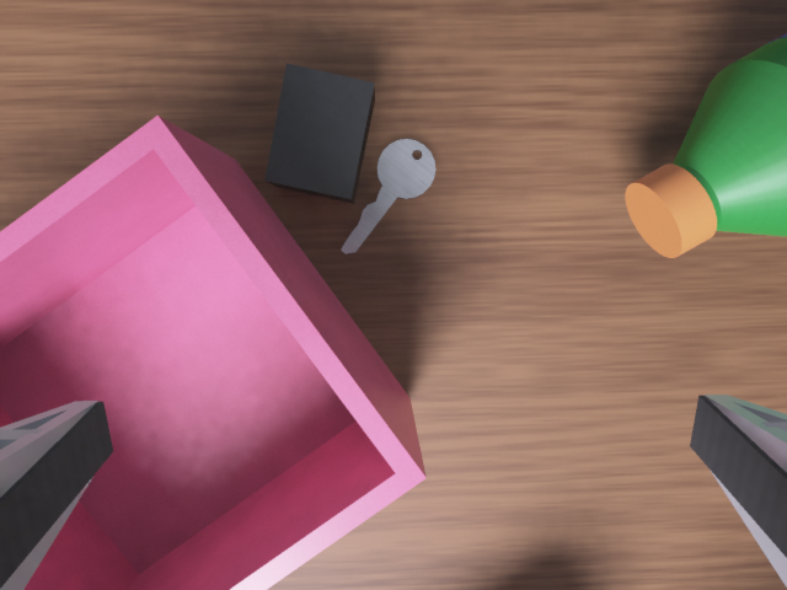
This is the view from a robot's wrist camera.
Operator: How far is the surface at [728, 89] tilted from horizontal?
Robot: 79 deg
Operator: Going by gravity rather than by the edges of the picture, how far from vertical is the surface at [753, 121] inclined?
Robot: 39 deg
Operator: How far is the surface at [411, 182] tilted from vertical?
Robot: 90 deg
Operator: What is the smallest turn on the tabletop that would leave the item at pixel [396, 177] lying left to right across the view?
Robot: 61 deg
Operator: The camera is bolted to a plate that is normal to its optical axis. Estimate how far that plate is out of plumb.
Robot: 84 deg
